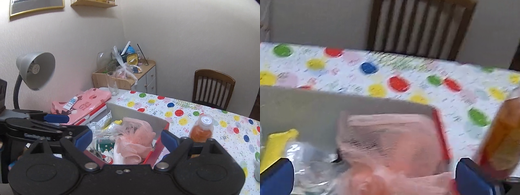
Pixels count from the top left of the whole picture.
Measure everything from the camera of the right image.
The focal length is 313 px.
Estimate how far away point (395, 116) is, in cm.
31.9
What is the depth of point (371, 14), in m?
1.285
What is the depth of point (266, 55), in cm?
61.8
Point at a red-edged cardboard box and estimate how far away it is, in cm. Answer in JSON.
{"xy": [333, 104], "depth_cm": 39.6}
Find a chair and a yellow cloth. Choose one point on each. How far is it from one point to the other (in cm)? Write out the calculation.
Chair: pixel (419, 19), depth ≈ 135.5 cm
Yellow cloth: pixel (276, 146), depth ≈ 37.0 cm
Offset across the image ≈ 49.5 cm
Depth offset = 135.5 - 37.0 = 98.5 cm
Total distance = sqrt(offset across the image^2 + depth offset^2) = sqrt(49.5^2 + 98.5^2) = 110.2 cm
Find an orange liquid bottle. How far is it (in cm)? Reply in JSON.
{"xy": [511, 131], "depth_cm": 36.2}
